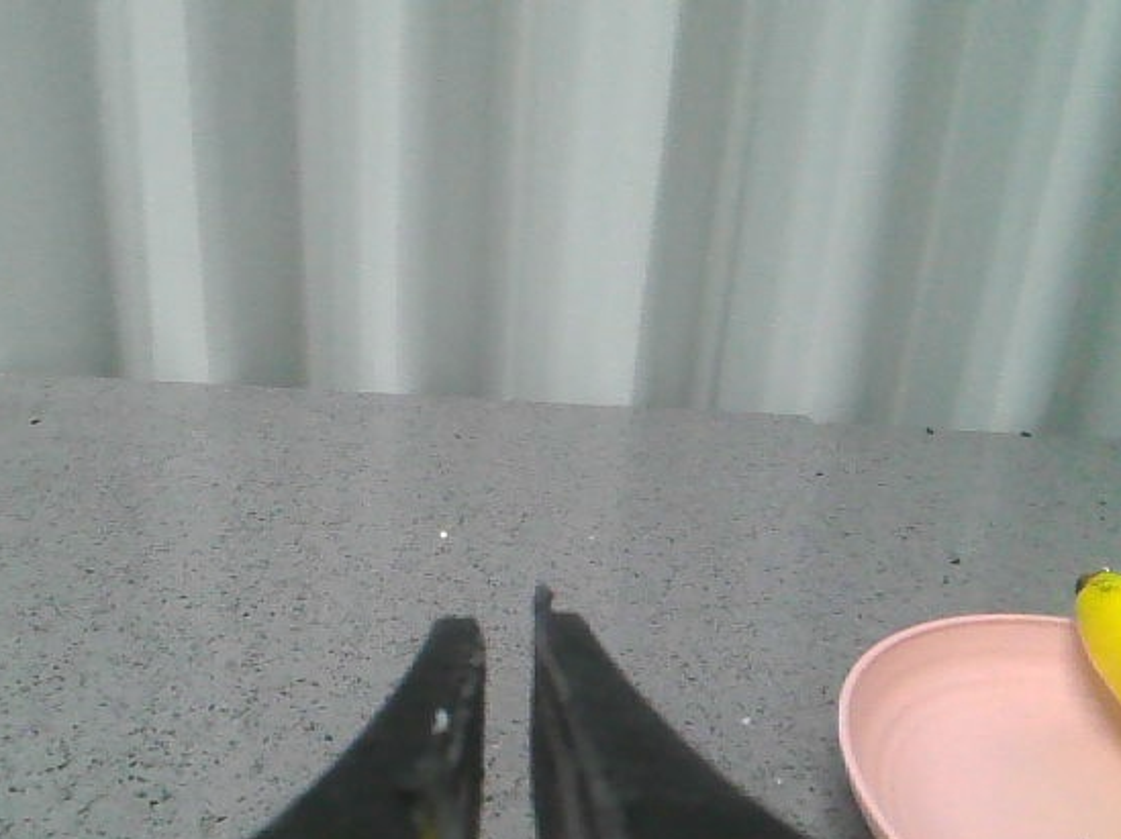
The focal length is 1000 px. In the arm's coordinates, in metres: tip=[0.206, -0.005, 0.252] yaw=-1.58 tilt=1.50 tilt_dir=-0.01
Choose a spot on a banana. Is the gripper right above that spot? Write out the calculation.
Banana: pixel (1117, 603)
Going straight down, the gripper lands at: (500, 735)
Offset right in the image ≈ 0.230 m
Offset up in the image ≈ 0.209 m
Image right, in the arm's axes = (cos(yaw), sin(yaw)) = (cos(-1.58), sin(-1.58)) = (-0.009, -1.000)
Image up, in the arm's axes = (-sin(yaw), cos(yaw)) = (1.000, -0.009)
Move = offset right × image right + offset up × image up = 0.230 × (-0.009, -1.000) + 0.209 × (1.000, -0.009) = (0.207, -0.232) m
New position = tip + move = (0.206, -0.005) + (0.207, -0.232) = (0.413, -0.237) m
Distance to move = √(0.207² + (-0.232)²) = 0.311 m
Lined up (within 0.02 m)? 0.311 ≥ 0.02, so no
